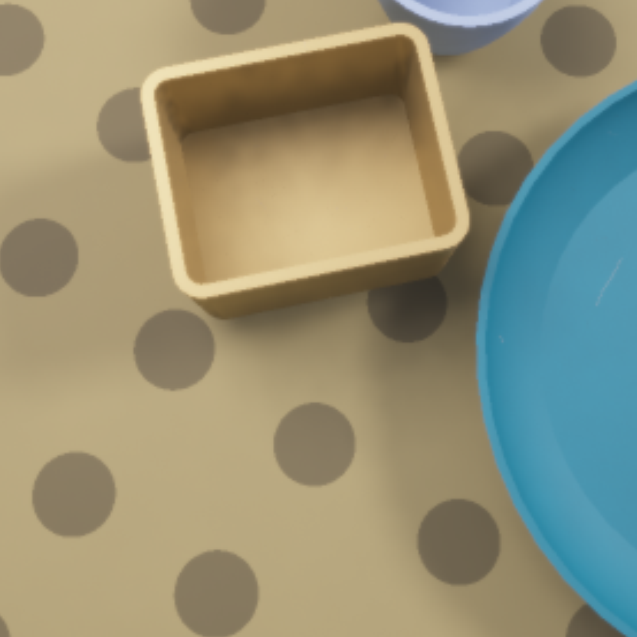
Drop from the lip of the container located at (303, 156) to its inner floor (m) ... 0.049
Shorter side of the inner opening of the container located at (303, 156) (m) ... 0.057
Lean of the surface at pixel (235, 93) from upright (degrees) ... 0
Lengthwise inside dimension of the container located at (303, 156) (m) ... 0.072
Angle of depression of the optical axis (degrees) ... 84
